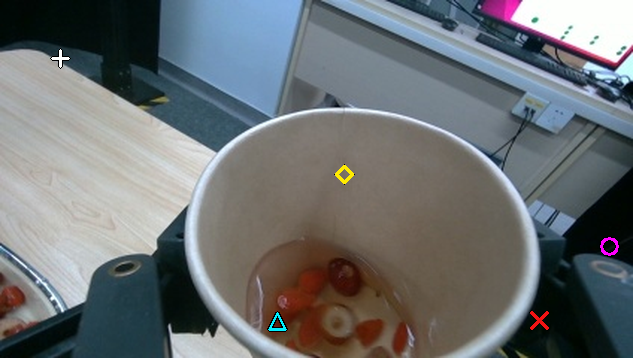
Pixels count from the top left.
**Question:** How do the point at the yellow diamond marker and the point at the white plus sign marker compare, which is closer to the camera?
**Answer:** point at the yellow diamond marker

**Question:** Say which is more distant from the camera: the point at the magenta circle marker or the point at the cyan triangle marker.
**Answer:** point at the magenta circle marker

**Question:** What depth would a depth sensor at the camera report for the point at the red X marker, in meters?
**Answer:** 0.070

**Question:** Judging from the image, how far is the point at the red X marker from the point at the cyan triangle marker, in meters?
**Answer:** 0.071

